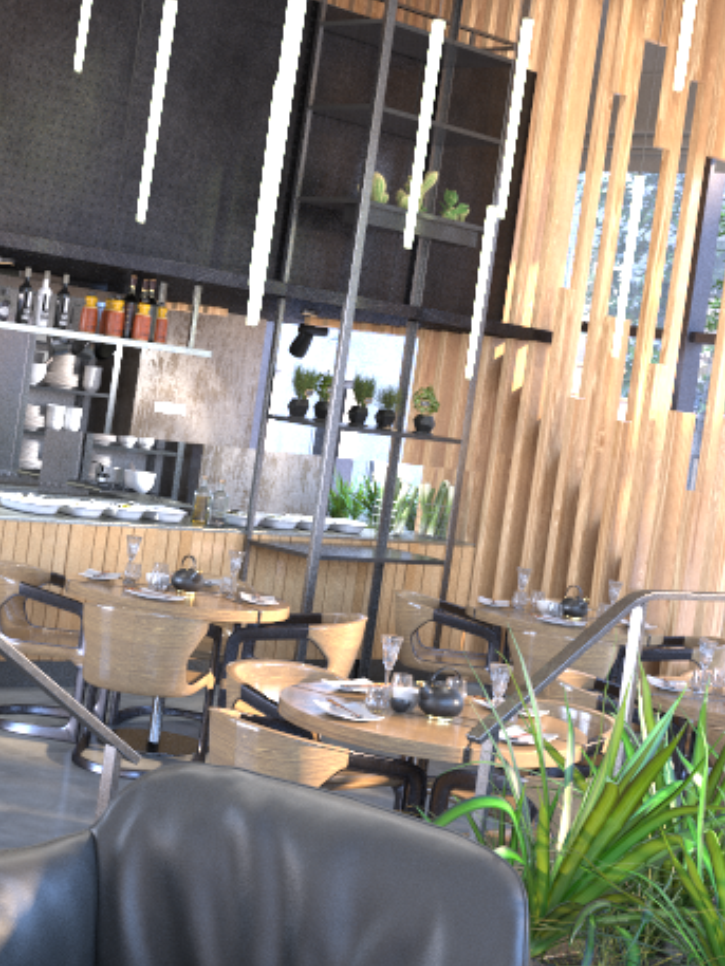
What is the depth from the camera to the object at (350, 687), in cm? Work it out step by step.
Opposite edges: (318, 686), (389, 686)
True size across the line of sight ≈ 26.5 cm
Apparent size = 389 - 318 = 71 px
Focal length ≈ 1870 px
Depth = focal length · true size / apparent size = 1870 · 26.5 / 71 = 698.0 cm
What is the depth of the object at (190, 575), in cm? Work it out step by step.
Opposite edges: (148, 574), (223, 581)
True size across the line of sight ≈ 38.3 cm
Apparent size = √((223 - 148)² + (581 - 574)²) = 75 px
Depth = focal length · true size / apparent size = 1870 · 38.3 / 75 = 954.9 cm
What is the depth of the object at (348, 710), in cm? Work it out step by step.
Opposite edges: (314, 704), (383, 716)
True size across the line of sight ≈ 23.8 cm
Apparent size = √((383 - 314)² + (716 - 704)²) = 70 px
Depth = focal length · true size / apparent size = 1870 · 23.8 / 70 = 635.8 cm
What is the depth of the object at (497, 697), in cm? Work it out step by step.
Opposite edges: (504, 663), (499, 736)
True size across the line of sight ≈ 25.5 cm
Apparent size = √((504 - 499)² + (736 - 663)²) = 73 px
Depth = focal length · true size / apparent size = 1870 · 25.5 / 73 = 653.2 cm
